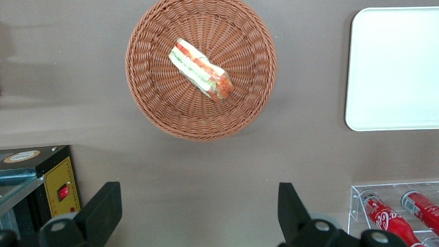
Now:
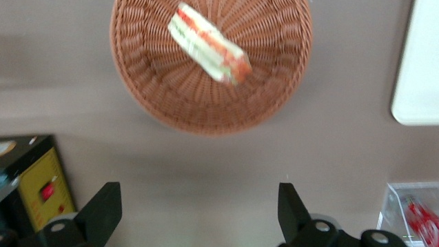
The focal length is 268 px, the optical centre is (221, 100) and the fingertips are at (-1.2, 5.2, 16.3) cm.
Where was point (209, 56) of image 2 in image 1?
[200, 74]
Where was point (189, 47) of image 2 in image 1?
[185, 69]
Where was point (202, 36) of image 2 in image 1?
[194, 61]
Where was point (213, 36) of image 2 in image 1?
[203, 61]
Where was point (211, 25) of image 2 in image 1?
[202, 53]
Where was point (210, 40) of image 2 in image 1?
[201, 63]
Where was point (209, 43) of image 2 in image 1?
[200, 66]
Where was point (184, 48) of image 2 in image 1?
[181, 70]
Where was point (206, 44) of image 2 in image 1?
[198, 66]
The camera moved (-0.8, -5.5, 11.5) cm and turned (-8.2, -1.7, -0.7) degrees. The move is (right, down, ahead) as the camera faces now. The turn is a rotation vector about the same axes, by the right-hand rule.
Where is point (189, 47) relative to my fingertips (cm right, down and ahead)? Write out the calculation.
Same point in image 1: (185, 69)
Lens distortion: small
Without the rotation = (185, 69) rotated by (8.2, 1.7, 0.7) degrees = (193, 29)
Parallax in y = 29 - 47 = -18 px
Pixels from centre = 29 - 100 = -71 px
Depth = (focal length · move down - pixels from centre · move ahead) / parallax = (268 · (-5.5) - (-71) · 11.5) / (-18) = (-1474 - (-816.5)) / (-18) = -657.5 / (-18) = 36.5 cm
Right of the camera = (x - centre x) · depth / focal length = (189 - 221) · 36.5 / 268 = -4.4 cm
Down from the camera = (y - centre y) · depth / focal length = (47 - 100) · 36.5 / 268 = -7.2 cm
Offset = (right, down, depth) - fingertips = (-4.4, -7.2, 36.5) - (-1.2, 5.2, 16.3) = (-3.2, -12.4, 20.2) cm
Between the fingers? no
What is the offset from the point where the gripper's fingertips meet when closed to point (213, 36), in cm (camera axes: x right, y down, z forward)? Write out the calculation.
Same point in image 1: (203, 61)
Lens distortion: small, but the parallax is too slight for a reliable depth
Depth ≈ 34.4 cm
Right of the camera = (x - centre x) · depth / focal length = (213 - 221) · 34.4 / 268 = -1.0 cm
Down from the camera = (y - centre y) · depth / focal length = (36 - 100) · 34.4 / 268 = -8.2 cm
Offset = (right, down, depth) - fingertips = (-1.0, -8.2, 34.4) - (-1.2, 5.2, 16.3) = (0.2, -13.4, 18.1) cm
Between the fingers? no
